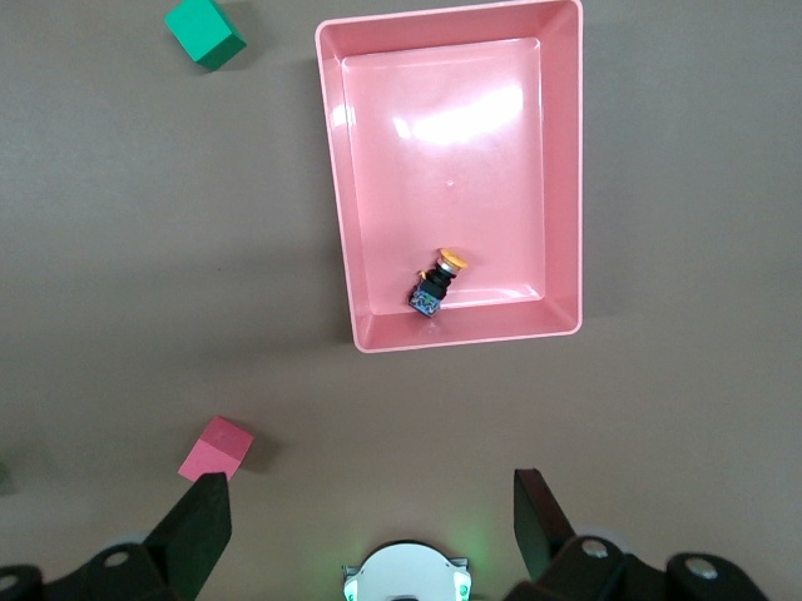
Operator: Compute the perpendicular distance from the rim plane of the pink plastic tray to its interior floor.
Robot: 9.1cm.
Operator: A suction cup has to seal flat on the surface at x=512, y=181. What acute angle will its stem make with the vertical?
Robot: 1°.
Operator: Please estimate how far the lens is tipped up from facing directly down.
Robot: 16°.
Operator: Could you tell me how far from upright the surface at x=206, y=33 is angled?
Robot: 87°.
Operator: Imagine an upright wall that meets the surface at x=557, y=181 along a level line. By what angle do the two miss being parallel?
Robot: 5°.
